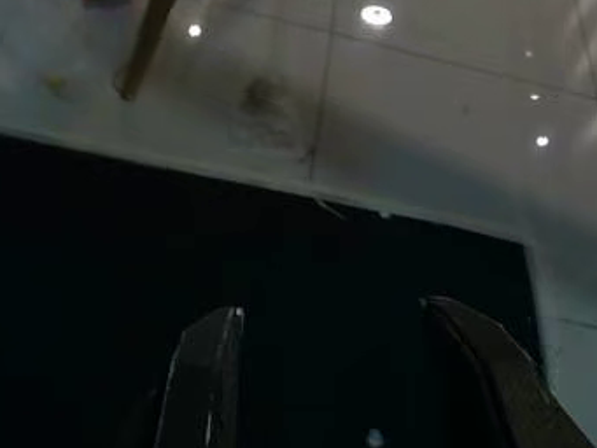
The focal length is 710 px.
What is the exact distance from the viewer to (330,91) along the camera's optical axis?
1224 mm

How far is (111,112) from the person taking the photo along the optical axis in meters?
1.07

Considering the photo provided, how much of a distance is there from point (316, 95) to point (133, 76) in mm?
306

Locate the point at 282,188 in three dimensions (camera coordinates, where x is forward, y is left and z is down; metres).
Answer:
(1.062, 0.023, -0.051)

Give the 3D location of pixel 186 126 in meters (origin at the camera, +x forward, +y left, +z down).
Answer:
(1.092, 0.170, -0.146)

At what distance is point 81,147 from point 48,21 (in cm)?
28.0

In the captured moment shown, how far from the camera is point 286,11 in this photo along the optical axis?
1.33 meters

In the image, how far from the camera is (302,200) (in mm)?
1053

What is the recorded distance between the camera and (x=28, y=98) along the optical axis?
104.9cm

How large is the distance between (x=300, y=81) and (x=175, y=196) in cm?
34.8

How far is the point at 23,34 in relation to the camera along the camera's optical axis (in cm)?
112.8

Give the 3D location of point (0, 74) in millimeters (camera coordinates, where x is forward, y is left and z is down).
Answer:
(1065, 444, -222)

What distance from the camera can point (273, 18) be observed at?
4.292ft

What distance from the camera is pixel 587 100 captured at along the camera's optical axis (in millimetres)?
1379

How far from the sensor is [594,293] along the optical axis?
1.09 meters

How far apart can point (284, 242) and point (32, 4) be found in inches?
23.47
